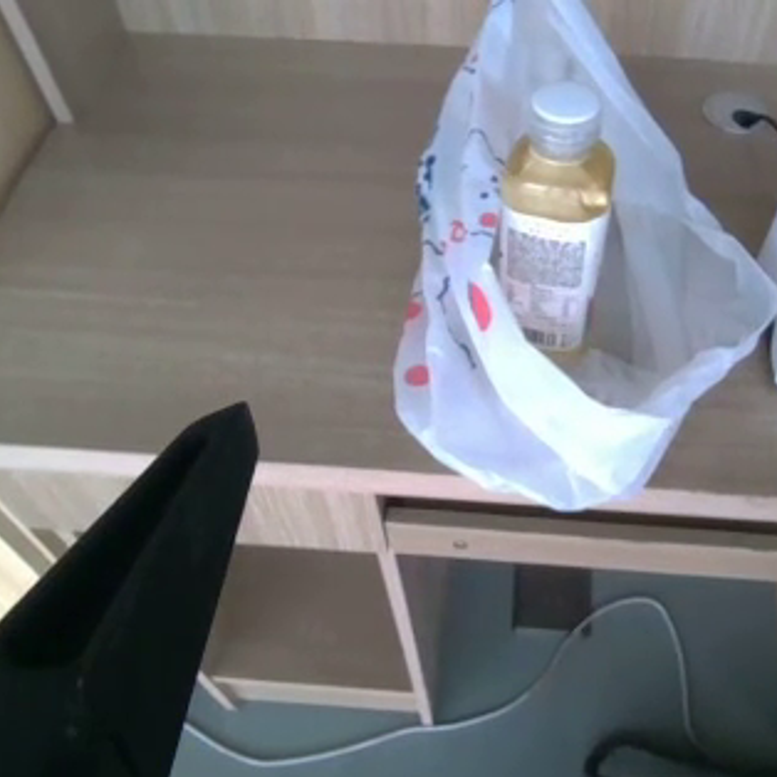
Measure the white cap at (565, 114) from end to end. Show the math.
Physical size ≈ 3.9 cm
Endpoints: (565, 82), (565, 159)
Apparent size = 159 - 82 = 77 px
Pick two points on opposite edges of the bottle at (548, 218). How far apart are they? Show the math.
Physical size ≈ 5.5 cm
Endpoints: (503, 214), (606, 225)
Apparent size = √((606 - 503)² + (225 - 214)²) = 104 px
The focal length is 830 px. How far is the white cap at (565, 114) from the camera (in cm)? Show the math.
Distance = focal length × physical size / apparent size = 830 × 3.9 / 77 = 42.0 cm
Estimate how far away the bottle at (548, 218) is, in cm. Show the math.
Distance = focal length × physical size / apparent size = 830 × 5.5 / 104 = 43.9 cm
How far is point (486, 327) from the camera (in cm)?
42.7
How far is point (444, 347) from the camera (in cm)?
46.4
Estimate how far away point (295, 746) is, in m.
1.046
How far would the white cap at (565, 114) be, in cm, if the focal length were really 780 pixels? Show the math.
Distance = focal length × physical size / apparent size = 780 × 3.9 / 77 = 39.5 cm
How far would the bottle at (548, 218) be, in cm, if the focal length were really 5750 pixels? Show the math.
Distance = focal length × physical size / apparent size = 5750 × 5.5 / 104 = 304.1 cm
